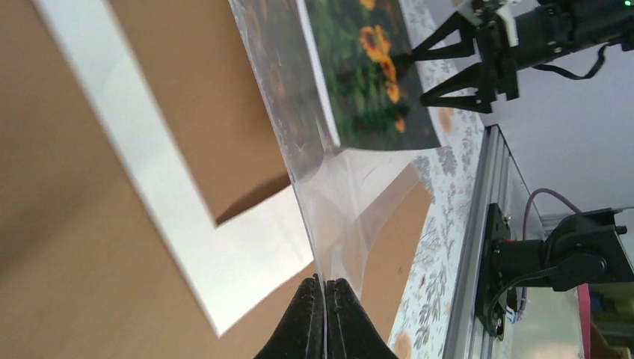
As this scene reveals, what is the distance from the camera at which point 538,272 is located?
397mm

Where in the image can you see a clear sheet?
[336,209]

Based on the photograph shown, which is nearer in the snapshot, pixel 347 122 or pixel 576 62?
pixel 347 122

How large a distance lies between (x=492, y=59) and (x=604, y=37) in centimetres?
10.4

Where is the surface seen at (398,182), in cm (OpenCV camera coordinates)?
(8.1, 0.4, 32.7)

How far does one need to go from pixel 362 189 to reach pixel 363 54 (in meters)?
0.15

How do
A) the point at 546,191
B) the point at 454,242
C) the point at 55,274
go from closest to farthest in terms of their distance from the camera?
1. the point at 55,274
2. the point at 454,242
3. the point at 546,191

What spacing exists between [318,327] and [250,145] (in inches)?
5.86

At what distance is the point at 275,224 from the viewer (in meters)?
0.20

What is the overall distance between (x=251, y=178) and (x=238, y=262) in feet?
0.17

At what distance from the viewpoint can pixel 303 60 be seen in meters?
0.25

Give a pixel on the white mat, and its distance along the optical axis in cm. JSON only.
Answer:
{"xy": [187, 217], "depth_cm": 16.6}

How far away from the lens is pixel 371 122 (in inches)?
12.36

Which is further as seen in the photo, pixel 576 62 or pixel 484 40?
pixel 576 62

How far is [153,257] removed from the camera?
0.499 feet

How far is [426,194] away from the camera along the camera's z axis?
367 millimetres

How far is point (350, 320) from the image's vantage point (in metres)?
0.07

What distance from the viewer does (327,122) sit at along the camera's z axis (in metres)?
0.26

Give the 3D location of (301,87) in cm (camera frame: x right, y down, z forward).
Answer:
(-1.2, -6.8, 24.0)
